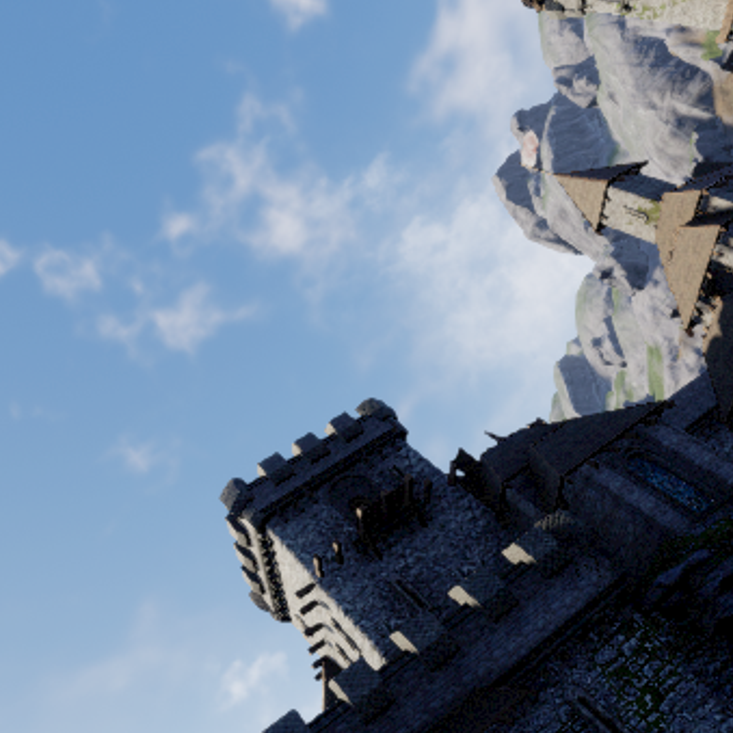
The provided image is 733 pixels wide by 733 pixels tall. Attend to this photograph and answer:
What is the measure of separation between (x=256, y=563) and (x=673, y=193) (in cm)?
3479

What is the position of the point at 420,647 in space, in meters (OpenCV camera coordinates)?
(1.84, 10.09, 24.36)

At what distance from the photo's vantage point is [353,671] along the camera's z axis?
23.7 m

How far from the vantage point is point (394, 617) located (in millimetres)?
32345

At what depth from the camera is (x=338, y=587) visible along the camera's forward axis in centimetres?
3371

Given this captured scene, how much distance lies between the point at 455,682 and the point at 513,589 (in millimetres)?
4482

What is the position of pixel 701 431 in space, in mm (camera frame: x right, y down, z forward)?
(22420, 4660, 49726)

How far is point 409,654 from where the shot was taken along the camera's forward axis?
81.1 ft

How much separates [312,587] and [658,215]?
115 ft

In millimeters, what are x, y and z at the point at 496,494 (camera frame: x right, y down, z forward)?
(6456, 6670, 36026)

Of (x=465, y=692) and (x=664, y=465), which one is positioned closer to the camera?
(x=465, y=692)

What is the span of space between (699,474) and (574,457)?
198 inches

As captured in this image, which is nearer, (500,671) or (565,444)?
(500,671)

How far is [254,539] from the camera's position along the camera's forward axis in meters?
38.3

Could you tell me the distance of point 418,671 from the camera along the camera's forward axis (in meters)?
24.2

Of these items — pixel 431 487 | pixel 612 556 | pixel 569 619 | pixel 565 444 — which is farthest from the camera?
pixel 431 487

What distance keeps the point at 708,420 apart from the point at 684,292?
10.8 meters

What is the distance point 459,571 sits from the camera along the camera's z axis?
34.2m

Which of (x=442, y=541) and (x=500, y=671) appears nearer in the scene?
(x=500, y=671)

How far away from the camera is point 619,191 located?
52184 mm

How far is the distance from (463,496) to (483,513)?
4.90 feet

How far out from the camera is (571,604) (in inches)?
1028

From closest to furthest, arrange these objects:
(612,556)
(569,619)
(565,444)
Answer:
(569,619)
(612,556)
(565,444)
